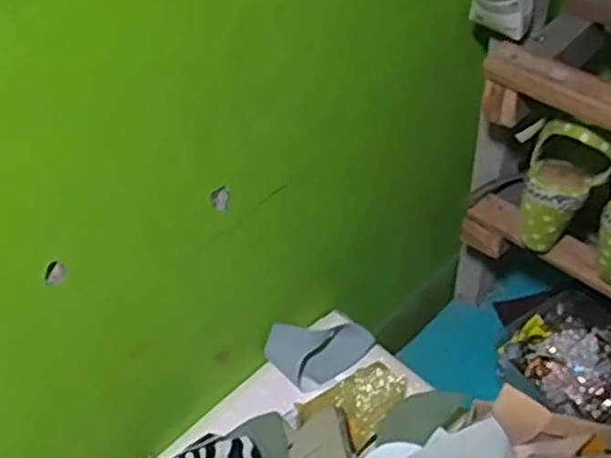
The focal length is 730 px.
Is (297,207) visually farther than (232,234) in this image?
Yes

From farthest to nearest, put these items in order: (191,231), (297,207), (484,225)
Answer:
(484,225)
(297,207)
(191,231)

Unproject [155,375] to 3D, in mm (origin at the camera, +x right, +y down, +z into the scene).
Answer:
(-141, 137, 694)

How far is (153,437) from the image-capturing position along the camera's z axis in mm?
725

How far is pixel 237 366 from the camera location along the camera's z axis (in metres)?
0.771

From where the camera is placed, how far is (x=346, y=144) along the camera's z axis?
762 millimetres

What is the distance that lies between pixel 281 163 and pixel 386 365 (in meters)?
0.268

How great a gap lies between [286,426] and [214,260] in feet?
0.701

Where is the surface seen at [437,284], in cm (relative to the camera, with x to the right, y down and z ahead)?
(19.5, 8.1, 107.8)

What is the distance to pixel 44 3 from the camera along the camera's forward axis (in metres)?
0.404

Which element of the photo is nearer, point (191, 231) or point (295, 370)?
point (191, 231)

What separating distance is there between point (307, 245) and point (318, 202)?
51 millimetres

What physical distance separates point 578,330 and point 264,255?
435mm

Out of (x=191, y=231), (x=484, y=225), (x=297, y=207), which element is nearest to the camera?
(x=191, y=231)

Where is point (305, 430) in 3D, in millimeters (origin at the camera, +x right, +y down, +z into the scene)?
(0, 201, 748)

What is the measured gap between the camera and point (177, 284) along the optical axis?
2.096 feet

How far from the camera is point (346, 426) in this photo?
29.20 inches

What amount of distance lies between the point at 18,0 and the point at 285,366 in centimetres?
50.3

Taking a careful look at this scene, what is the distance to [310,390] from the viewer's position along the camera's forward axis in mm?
791

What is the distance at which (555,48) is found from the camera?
0.822 m

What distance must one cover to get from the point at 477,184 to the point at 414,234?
11.4cm

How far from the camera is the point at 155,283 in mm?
627
